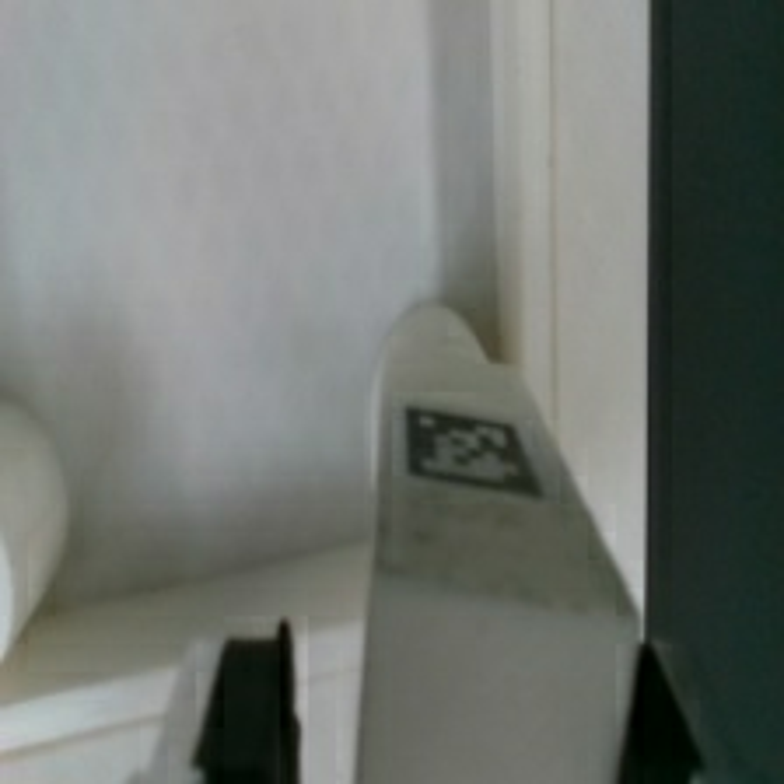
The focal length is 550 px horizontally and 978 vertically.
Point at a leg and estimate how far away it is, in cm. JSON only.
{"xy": [484, 544], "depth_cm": 6.6}
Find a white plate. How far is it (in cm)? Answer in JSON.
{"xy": [26, 516], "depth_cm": 13.0}
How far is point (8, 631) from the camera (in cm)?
12.4
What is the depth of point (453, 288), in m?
0.144
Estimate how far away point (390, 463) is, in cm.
7.7
